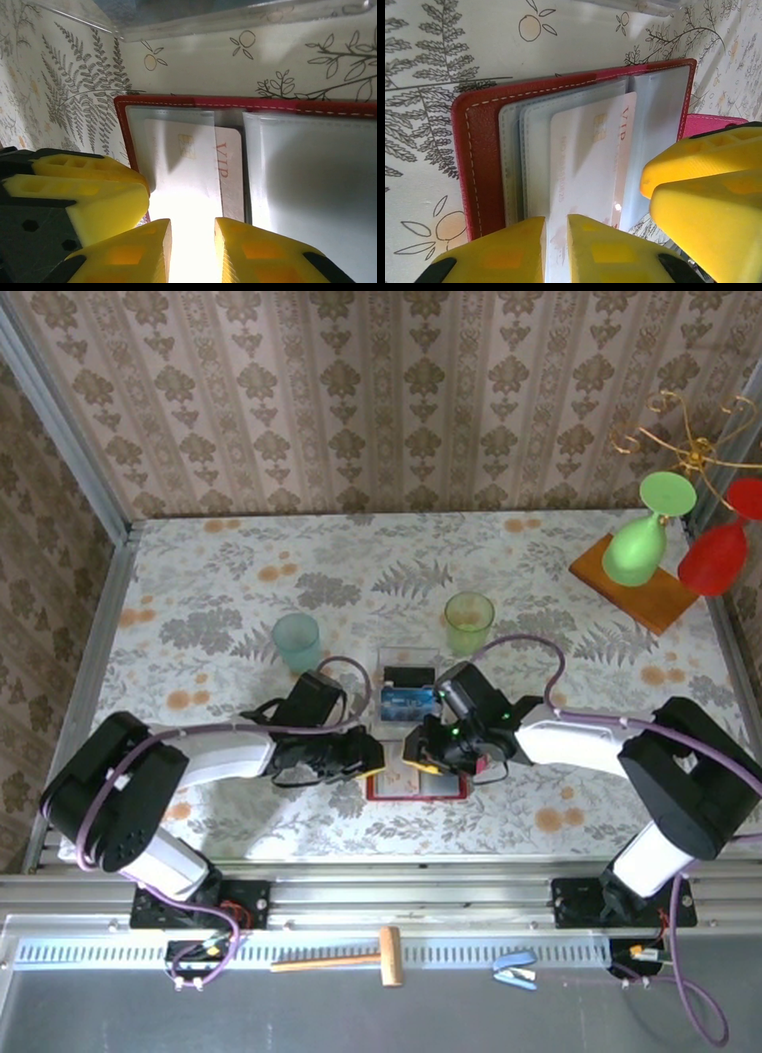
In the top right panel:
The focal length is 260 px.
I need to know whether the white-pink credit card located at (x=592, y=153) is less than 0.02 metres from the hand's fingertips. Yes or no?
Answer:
No.
